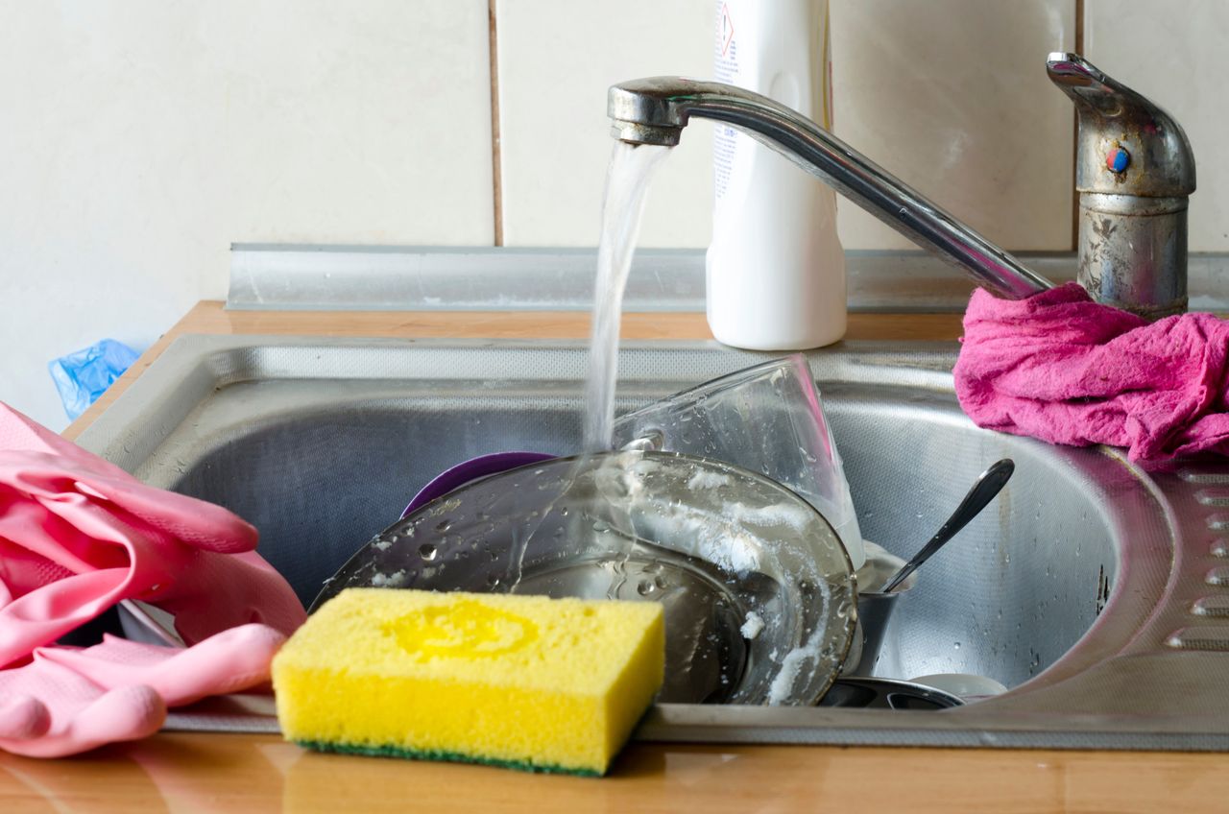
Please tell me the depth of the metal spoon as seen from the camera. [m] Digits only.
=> 0.76
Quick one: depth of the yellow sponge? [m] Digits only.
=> 0.54
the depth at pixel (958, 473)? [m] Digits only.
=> 0.80
